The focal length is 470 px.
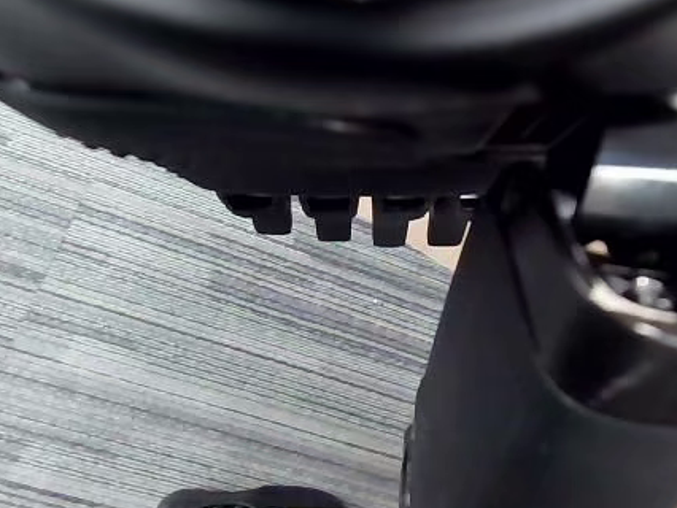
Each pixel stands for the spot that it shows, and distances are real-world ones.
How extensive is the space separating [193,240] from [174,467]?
9.47 inches

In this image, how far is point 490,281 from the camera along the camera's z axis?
61 mm

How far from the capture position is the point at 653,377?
4.5 centimetres

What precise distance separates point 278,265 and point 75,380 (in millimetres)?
235

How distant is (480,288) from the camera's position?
6.3 centimetres

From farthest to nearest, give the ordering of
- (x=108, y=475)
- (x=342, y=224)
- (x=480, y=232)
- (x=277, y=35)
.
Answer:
(x=108, y=475)
(x=342, y=224)
(x=480, y=232)
(x=277, y=35)

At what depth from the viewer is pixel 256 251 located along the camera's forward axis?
0.551 m

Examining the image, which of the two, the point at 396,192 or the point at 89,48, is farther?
the point at 396,192

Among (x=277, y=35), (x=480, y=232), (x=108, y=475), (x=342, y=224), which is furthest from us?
(x=108, y=475)

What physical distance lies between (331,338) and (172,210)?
0.754 ft

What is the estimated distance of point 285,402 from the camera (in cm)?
52.9

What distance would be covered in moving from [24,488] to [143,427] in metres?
0.116

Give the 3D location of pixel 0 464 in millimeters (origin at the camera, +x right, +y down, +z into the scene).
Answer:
(-325, 204, 472)

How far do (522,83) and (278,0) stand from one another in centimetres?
2.4

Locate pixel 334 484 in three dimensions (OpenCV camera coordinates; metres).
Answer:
(-0.004, 0.258, 0.524)

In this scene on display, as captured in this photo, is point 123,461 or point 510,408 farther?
point 123,461

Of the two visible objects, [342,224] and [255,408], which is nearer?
[342,224]

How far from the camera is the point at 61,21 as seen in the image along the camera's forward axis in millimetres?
46

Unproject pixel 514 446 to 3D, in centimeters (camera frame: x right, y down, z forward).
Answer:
(2.2, 2.4, 5.6)

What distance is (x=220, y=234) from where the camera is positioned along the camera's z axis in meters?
0.546

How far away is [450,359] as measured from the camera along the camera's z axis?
0.070m

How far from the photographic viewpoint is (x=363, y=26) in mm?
43

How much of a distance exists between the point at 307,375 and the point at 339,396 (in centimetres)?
4.4
